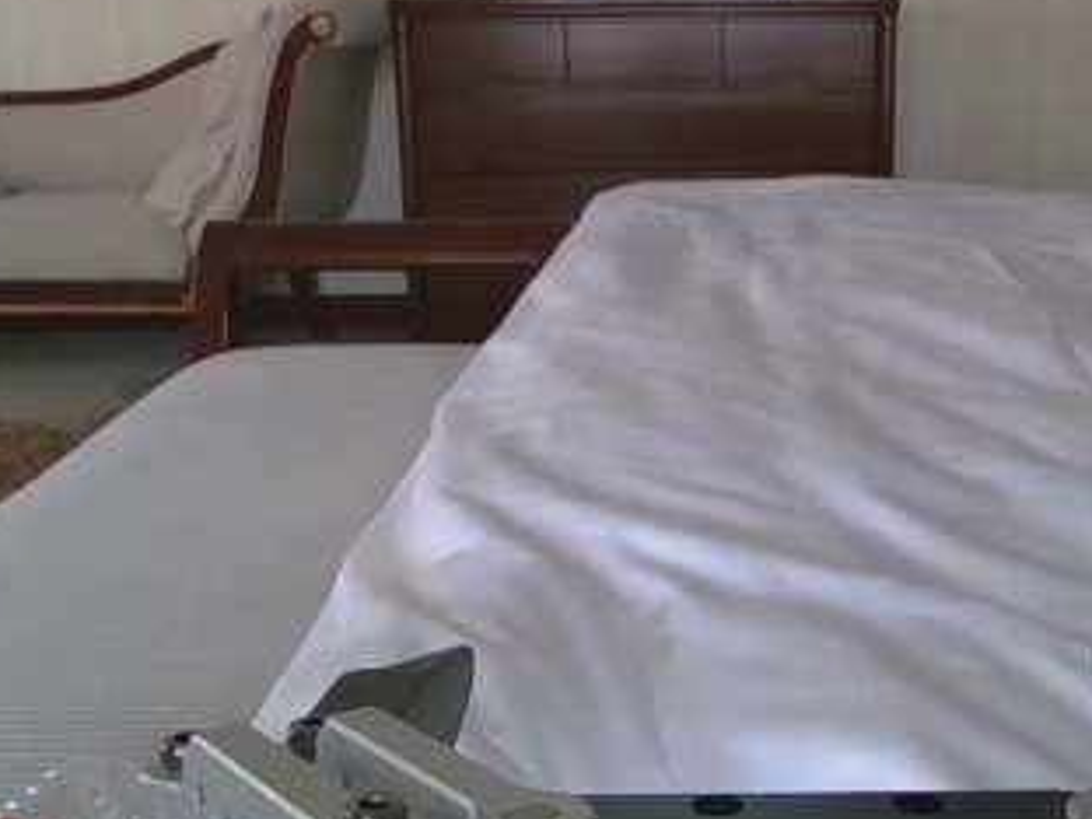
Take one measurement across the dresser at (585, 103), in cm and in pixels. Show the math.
Actual span ≈ 113.4 cm
Edge pixels: (400, 103), (890, 103)
Span in the image = 890 − 400 = 490 px
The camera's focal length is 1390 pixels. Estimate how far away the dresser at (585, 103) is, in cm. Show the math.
Depth = focal length × actual span ÷ span in the image = 1390 × 113.4 ÷ 490 = 321.7 cm
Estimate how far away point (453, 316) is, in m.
3.281
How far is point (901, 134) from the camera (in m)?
3.685
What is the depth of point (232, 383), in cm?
155.0
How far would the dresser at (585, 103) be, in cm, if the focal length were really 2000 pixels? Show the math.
Depth = focal length × actual span ÷ span in the image = 2000 × 113.4 ÷ 490 = 462.9 cm
